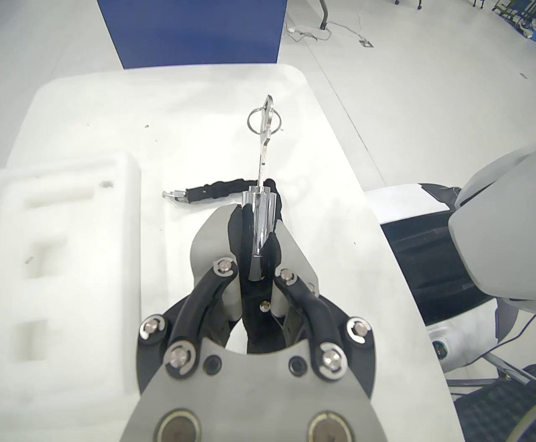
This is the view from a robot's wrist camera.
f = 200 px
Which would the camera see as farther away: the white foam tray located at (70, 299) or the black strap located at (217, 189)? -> I think the black strap.
